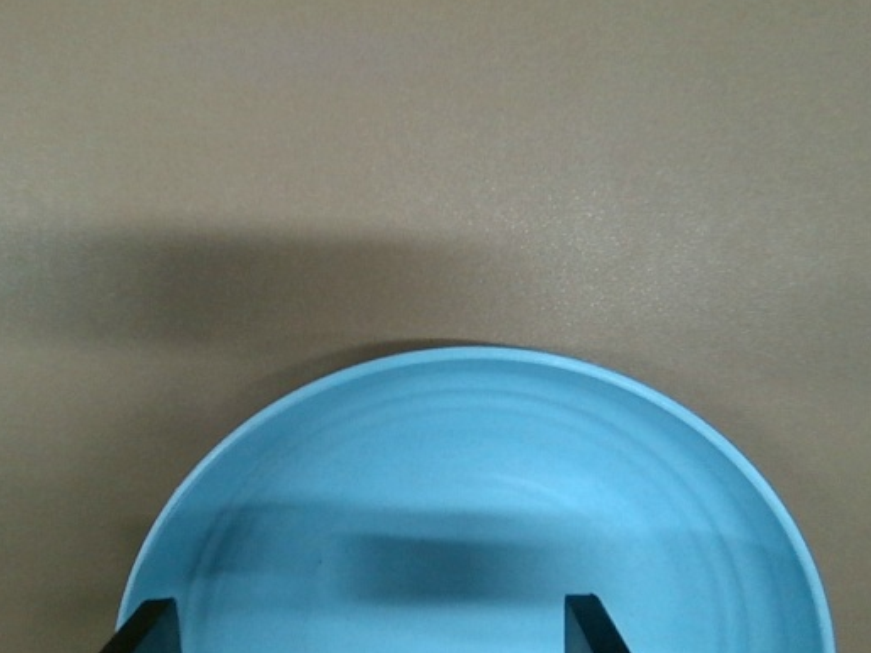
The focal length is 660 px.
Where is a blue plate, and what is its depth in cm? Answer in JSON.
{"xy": [547, 466], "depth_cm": 19.1}
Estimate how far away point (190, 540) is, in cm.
18.2
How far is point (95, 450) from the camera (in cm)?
19.6
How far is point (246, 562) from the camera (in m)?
0.194
